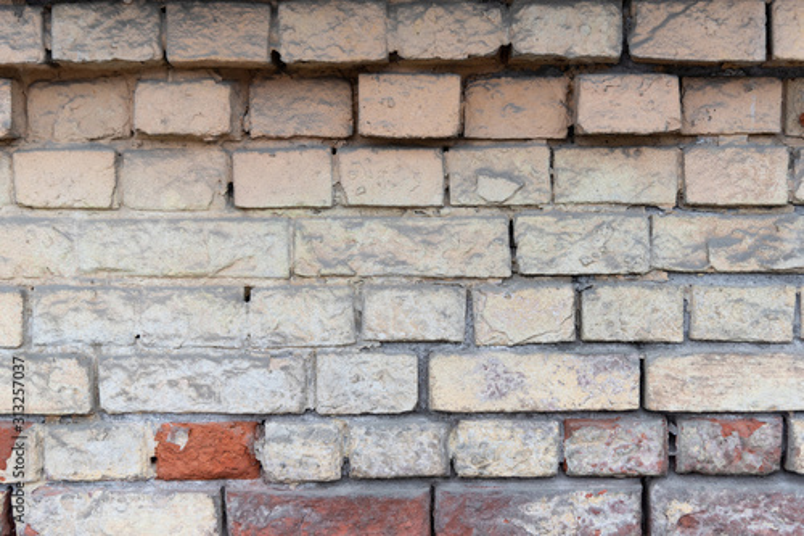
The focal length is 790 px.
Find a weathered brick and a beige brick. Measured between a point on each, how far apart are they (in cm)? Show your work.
Weathered brick: at (402, 247), depth ≈ 94.6 cm
Beige brick: at (533, 382), depth ≈ 94.3 cm
Difference across the image ≈ 22.3 cm
Depth difference = 94.6 − 94.3 = 0.3 cm
Straight-line distance = √(difference across the image² + depth difference²) = √(22.3² + 0.3²) = 22.3 cm
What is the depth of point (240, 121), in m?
0.956
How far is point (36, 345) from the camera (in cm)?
96.3
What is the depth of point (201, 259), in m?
0.953
